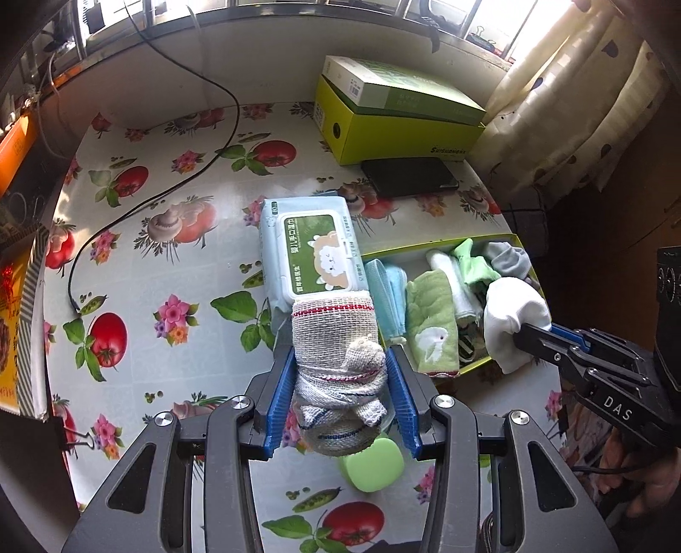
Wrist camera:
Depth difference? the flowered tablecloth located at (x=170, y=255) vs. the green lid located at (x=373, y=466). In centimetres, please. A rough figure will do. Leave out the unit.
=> 9
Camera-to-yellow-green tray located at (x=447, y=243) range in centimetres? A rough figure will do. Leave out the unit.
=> 31
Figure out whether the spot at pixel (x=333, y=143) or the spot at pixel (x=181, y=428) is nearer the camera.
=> spot at pixel (x=181, y=428)
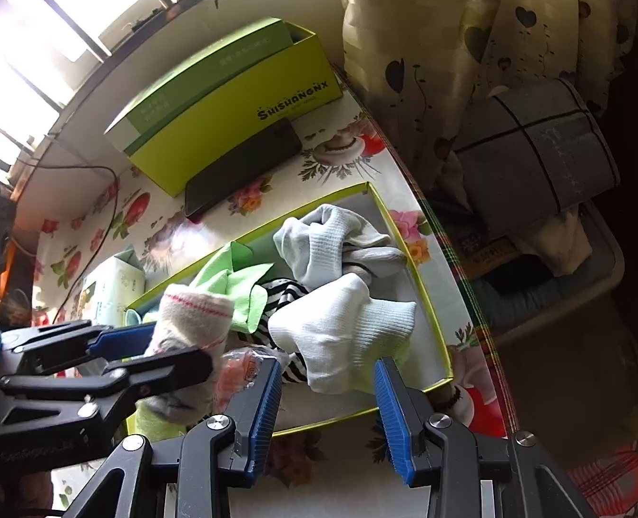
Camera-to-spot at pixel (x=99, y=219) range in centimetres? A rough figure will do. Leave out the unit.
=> 49
